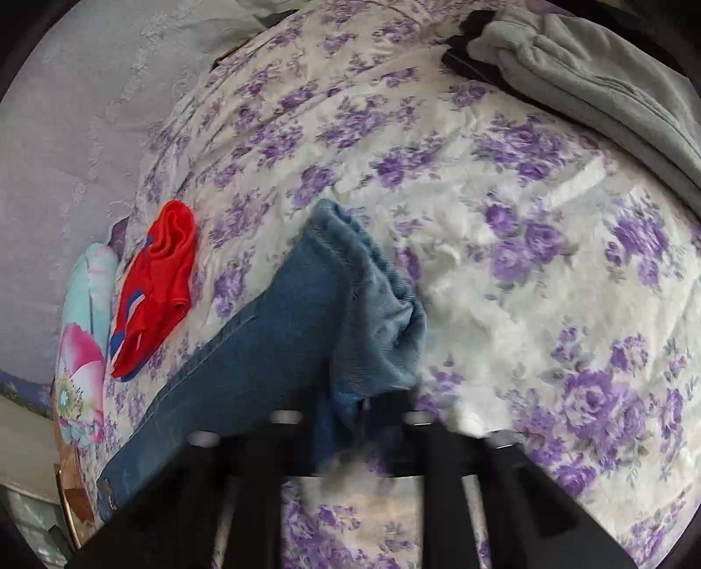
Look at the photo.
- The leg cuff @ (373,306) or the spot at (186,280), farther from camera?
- That's the spot at (186,280).
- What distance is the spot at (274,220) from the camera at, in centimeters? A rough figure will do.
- I'd say 21 centimeters.
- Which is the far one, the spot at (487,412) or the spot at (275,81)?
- The spot at (275,81) is more distant.
